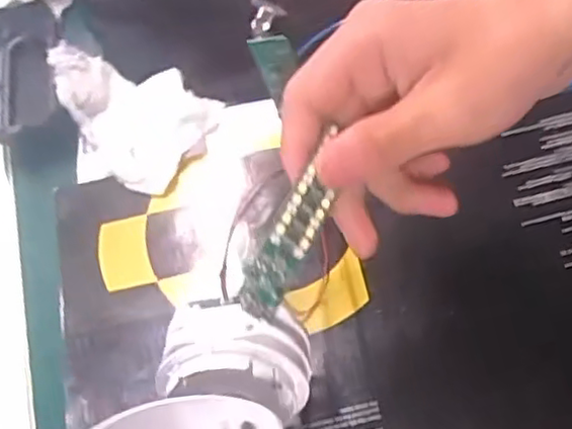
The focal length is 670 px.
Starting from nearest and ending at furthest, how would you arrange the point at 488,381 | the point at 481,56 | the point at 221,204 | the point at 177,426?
the point at 481,56 < the point at 177,426 < the point at 488,381 < the point at 221,204

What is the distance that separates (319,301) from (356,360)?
0.041m

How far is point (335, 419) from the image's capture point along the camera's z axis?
1.094ft

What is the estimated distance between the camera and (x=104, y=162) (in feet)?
1.411

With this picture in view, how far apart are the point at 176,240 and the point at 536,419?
0.224 metres

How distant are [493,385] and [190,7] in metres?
0.288

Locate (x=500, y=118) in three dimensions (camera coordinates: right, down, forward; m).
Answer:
(0.080, -0.035, 0.252)

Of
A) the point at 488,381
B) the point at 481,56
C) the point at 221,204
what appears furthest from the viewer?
the point at 221,204

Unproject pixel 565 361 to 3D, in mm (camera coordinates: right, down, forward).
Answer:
(146, 77, 334)

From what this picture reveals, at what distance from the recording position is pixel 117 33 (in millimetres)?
456

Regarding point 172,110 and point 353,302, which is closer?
point 353,302

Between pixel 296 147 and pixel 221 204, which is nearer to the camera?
pixel 296 147

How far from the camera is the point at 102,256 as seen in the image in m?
0.396

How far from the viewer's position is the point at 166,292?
1.258ft

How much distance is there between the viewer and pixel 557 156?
0.393m

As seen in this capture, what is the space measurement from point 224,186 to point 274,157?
0.035 metres

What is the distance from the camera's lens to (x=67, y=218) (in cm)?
41.5

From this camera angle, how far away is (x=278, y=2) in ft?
1.408

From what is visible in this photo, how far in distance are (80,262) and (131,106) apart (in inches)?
4.20

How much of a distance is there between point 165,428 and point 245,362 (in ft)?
0.141

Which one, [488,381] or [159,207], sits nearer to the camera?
[488,381]

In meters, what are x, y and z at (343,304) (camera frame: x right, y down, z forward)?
(0.032, 0.050, 0.365)

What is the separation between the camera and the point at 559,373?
33.1 cm
